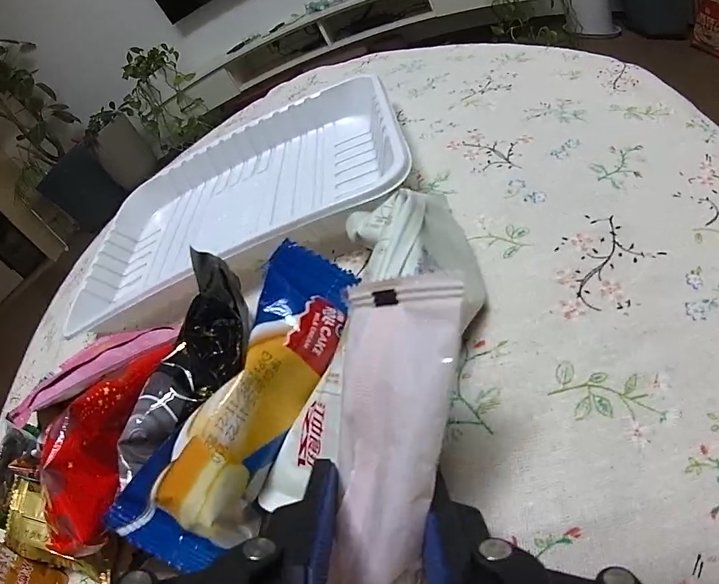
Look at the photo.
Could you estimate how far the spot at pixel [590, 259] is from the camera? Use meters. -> 0.150 m
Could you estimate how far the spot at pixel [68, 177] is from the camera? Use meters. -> 1.859 m
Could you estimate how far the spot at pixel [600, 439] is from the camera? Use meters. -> 0.105 m
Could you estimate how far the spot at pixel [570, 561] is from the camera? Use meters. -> 0.085 m
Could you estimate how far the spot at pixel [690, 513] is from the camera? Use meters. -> 0.077 m
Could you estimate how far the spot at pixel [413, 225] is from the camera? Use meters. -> 0.148 m
